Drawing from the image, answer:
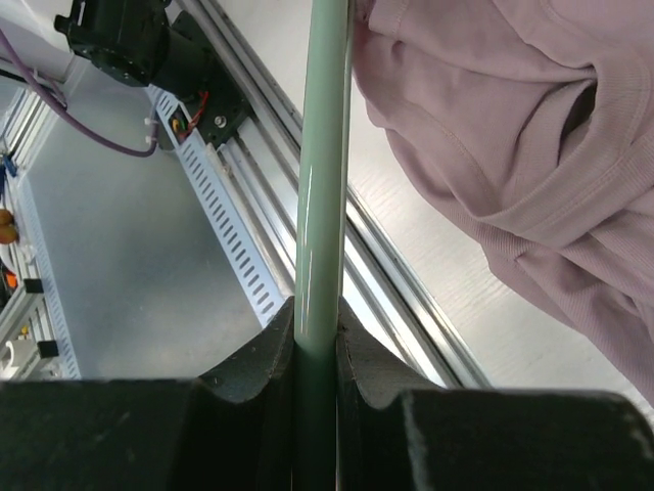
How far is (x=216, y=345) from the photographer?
43.3 cm

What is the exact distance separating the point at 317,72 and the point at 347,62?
1.0cm

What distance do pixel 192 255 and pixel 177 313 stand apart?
0.073 m

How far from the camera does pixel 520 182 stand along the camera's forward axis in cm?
24.9

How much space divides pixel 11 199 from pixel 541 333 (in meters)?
0.943

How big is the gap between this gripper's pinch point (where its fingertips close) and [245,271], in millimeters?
279

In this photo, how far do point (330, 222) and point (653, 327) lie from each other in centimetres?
21.3

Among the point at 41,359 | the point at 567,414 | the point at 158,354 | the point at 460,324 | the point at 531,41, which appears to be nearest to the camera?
the point at 567,414

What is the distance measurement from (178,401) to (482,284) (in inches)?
11.16

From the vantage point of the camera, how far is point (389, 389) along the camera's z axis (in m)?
0.071

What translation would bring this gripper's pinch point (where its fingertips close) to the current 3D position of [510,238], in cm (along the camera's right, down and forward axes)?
(12.1, -2.7, 10.5)

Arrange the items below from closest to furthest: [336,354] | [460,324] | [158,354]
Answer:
[336,354], [460,324], [158,354]

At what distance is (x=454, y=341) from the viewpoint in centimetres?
29.6

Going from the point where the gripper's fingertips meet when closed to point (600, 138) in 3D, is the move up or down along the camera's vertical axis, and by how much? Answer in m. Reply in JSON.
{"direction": "up", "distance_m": 0.075}

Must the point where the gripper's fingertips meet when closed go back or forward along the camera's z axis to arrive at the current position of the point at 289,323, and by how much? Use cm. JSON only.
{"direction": "back", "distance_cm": 3.7}

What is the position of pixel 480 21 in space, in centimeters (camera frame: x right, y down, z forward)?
(10.4, -15.4, 26.9)

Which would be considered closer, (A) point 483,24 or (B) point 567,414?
(B) point 567,414

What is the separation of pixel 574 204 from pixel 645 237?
1.55 inches

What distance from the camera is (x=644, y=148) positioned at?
0.653ft

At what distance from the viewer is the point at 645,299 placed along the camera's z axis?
0.676 feet

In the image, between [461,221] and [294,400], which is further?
[461,221]

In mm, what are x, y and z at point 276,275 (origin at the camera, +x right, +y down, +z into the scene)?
(-49, 26, 391)

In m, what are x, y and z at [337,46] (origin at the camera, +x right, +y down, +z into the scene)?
(0.003, -0.058, 0.115)

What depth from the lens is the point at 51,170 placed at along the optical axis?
0.695 metres

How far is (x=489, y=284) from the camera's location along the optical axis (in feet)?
0.934

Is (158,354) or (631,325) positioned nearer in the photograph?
(631,325)

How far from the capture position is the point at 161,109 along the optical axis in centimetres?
52.4
